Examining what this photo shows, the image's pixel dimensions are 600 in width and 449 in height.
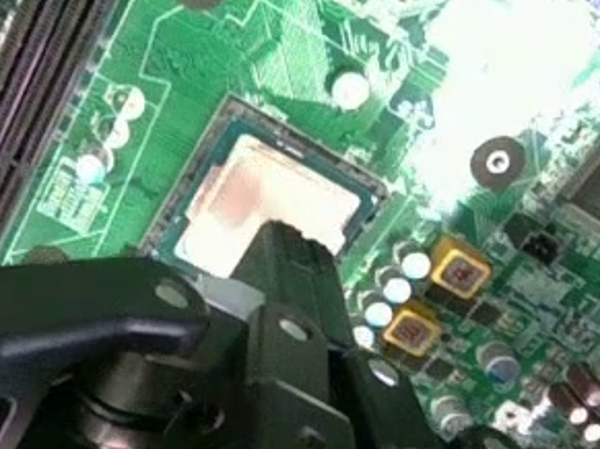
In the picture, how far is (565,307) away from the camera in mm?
205

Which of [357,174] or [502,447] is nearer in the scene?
[502,447]

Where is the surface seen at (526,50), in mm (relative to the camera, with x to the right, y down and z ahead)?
(47, -36, 180)

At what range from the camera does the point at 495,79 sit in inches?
7.16

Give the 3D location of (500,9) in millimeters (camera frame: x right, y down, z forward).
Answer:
(40, -43, 177)

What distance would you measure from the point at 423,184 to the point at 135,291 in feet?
0.322

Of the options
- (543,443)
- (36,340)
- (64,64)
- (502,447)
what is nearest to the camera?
(36,340)

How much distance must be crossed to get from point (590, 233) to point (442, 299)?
0.121 feet

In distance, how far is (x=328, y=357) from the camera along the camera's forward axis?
0.415 ft

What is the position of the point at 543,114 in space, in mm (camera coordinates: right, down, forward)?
(52, -23, 185)

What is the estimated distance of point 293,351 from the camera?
0.113 m

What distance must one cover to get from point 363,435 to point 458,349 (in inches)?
4.03

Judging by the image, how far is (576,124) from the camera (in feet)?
0.613

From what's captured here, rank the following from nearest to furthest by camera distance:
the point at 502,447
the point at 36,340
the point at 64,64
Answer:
the point at 36,340 < the point at 502,447 < the point at 64,64

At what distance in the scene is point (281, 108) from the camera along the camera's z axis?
18.2cm

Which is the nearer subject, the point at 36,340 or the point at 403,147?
the point at 36,340

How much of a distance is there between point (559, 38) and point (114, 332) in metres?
0.122

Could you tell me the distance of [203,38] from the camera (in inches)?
6.89

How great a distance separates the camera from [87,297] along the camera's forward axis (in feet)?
0.332

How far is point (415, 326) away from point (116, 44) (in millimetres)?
93

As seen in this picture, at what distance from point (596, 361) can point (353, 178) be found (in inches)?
3.21

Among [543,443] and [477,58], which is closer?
[477,58]

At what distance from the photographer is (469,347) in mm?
207
